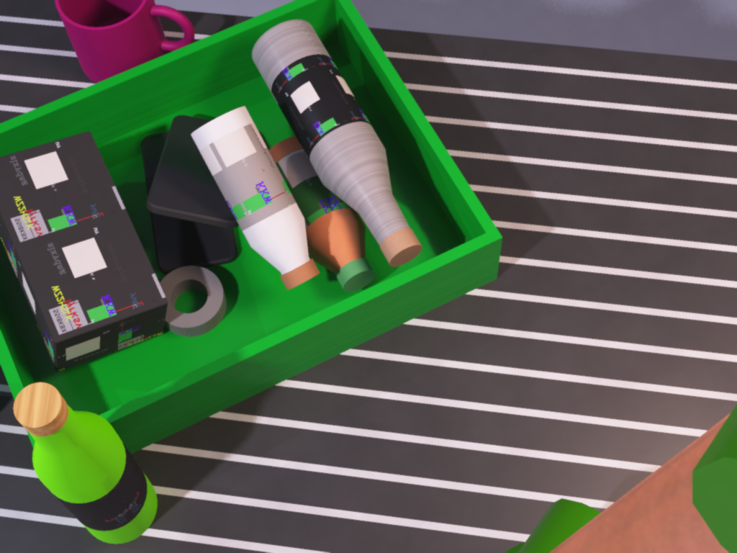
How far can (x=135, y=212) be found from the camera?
106.5 centimetres

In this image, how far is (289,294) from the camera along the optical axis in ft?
3.355

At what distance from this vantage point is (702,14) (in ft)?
7.343

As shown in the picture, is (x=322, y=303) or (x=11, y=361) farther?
(x=322, y=303)

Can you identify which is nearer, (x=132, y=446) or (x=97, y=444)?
(x=97, y=444)

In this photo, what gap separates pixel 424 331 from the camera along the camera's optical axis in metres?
1.006

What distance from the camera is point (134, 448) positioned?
962 millimetres

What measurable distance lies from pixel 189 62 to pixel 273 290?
221mm

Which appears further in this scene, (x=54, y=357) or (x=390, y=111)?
(x=390, y=111)

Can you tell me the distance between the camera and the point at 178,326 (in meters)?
0.992

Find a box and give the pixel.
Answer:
(77, 252)

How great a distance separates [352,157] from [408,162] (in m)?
0.123

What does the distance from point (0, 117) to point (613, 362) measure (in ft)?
1.999

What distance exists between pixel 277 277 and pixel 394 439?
178 mm

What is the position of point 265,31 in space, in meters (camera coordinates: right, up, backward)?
(-0.094, 0.222, -1.076)

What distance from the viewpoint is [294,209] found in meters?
0.948

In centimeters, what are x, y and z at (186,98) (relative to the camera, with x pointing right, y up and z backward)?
(-16.9, 16.6, -110.2)

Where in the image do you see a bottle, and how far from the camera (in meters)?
(257, 194), 0.935 meters

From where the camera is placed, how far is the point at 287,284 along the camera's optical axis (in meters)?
0.957
